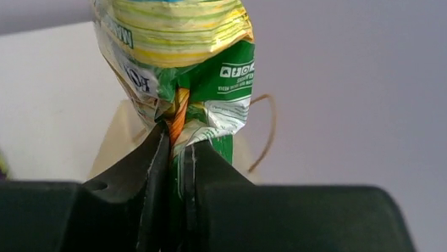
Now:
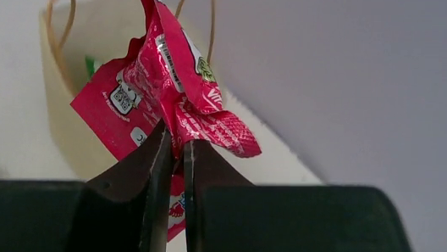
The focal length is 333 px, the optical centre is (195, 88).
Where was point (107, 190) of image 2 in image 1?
on the gripper
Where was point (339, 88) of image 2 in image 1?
hidden
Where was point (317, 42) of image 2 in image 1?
[336, 164]
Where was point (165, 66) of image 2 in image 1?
moved
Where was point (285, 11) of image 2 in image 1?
[313, 131]
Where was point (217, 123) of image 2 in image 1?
moved
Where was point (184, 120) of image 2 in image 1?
moved
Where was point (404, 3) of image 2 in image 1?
[415, 159]
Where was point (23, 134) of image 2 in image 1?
hidden
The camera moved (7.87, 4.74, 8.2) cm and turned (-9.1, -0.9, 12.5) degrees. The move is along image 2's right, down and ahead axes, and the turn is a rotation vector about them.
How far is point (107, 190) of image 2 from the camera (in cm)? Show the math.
Same point in image 1: it moves with the camera, so can't triangulate
Depth by eye ≈ 7.1 cm
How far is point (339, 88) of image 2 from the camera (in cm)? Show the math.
Same point in image 1: hidden, so can't triangulate
Depth by eye ≈ 45.9 cm
